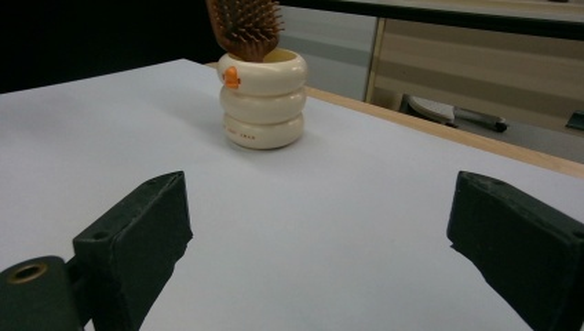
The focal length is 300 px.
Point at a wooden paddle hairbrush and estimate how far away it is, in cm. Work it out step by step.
Location: (245, 24)
Endpoints: (214, 31), (278, 31)
Apparent size = 278 - 214 = 64 px
Real size: about 7.4 cm
Distance = focal length * real size / apparent size = 300 * 7.4 / 64 = 34.7 cm
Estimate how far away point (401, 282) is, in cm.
21.0
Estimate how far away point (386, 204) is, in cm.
28.1
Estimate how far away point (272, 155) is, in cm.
34.8
